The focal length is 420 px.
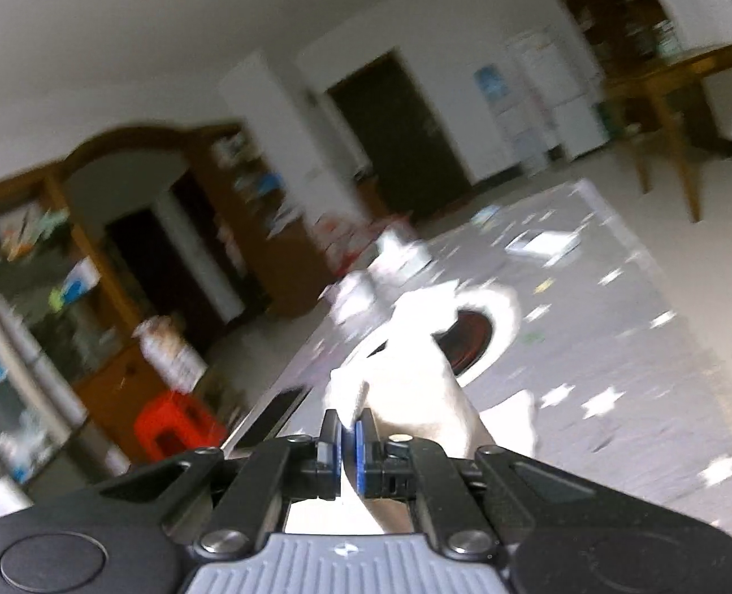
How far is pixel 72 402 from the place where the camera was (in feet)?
5.586

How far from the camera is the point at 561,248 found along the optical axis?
62.6 cm

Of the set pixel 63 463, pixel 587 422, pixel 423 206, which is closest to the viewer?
pixel 587 422

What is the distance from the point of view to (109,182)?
3429 millimetres

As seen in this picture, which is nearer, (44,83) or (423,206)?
(44,83)

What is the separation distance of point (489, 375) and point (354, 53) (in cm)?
505.8

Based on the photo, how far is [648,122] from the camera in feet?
10.687

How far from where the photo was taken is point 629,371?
1.089ft

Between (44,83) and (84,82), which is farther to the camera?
(84,82)

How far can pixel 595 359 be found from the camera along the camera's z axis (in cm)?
37.8

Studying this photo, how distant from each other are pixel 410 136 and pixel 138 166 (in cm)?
309.9

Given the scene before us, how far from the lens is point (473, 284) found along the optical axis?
72.9cm

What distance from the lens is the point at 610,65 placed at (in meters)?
3.453

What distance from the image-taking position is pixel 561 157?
4.251 meters

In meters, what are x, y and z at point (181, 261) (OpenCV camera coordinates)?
(-2.351, -0.479, 5.021)

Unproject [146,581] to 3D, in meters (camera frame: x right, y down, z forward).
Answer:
(-0.029, 0.038, 0.041)

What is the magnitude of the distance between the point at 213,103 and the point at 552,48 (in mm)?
3668

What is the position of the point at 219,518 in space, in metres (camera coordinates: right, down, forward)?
(-0.024, 0.036, 0.059)

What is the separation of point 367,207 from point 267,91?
173.9 cm

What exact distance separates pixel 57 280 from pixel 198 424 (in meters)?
1.370

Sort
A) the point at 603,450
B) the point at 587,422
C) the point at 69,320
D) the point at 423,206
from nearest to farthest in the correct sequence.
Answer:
the point at 603,450, the point at 587,422, the point at 69,320, the point at 423,206

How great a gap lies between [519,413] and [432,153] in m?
4.848
